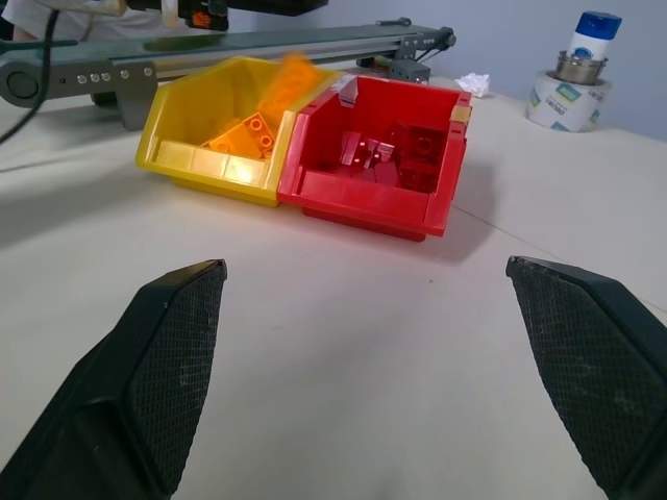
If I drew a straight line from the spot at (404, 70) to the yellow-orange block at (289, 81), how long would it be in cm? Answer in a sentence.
Taking depth into account, the spot at (404, 70) and the yellow-orange block at (289, 81) are 31.4 cm apart.
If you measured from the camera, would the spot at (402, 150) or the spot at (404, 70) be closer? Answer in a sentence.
Comparing the spot at (402, 150) with the spot at (404, 70), the nearer to the camera is the spot at (402, 150).
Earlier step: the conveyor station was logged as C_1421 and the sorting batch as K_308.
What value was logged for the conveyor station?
The conveyor station was logged as C_1421.
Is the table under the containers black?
No, the table is white.
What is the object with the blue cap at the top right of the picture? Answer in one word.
Bottle
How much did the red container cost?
Can't tell from the photo.
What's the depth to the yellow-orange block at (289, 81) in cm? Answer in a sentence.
From the viewpoint of this photo, the yellow-orange block at (289, 81) is 39.7 cm away.
